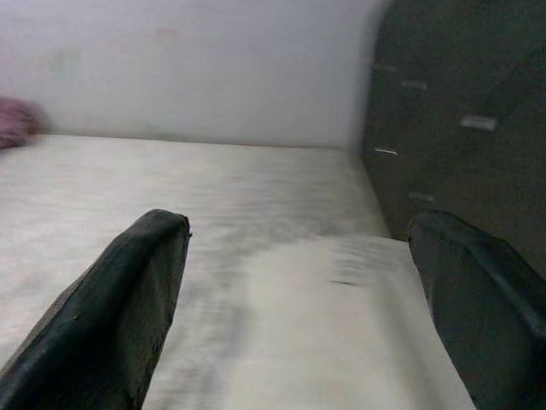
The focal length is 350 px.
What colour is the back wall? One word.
White
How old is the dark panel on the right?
Can't tell from the photo.
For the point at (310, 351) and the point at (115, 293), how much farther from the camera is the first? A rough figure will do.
Approximately 286 mm.
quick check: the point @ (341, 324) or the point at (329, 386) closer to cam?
The point at (329, 386).
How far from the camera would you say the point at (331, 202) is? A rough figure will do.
Approximately 927 mm.
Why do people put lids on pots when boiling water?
To keep heat in.
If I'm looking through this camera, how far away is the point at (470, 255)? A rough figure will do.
Approximately 74 mm.
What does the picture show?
Two dark gripper fingers are over a blurry, pale surface, with a plain wall behind, a dark panel on the right and something purplish at the left edge.
